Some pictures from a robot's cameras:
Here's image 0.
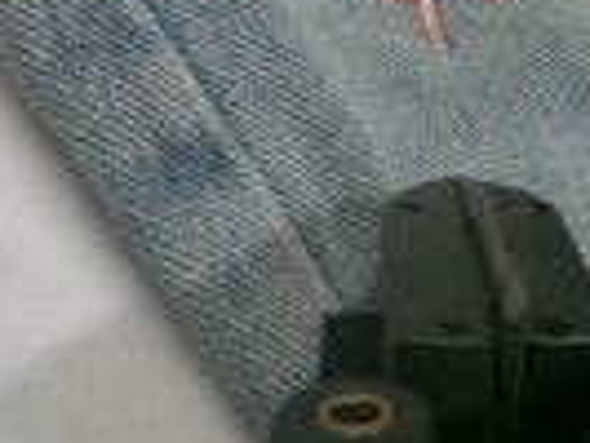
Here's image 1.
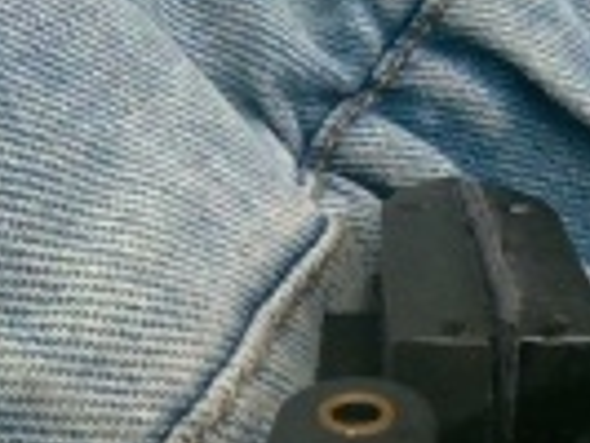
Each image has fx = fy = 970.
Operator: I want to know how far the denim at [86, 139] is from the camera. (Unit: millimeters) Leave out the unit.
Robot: 98
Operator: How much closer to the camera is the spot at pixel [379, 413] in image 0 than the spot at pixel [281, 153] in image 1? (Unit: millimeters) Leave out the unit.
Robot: 38
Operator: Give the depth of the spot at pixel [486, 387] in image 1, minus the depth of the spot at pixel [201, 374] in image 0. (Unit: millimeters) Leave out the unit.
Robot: -21
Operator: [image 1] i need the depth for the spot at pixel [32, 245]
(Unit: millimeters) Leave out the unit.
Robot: 92
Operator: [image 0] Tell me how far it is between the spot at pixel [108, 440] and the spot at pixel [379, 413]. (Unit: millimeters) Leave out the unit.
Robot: 36
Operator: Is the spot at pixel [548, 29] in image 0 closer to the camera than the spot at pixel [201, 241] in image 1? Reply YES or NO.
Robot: NO
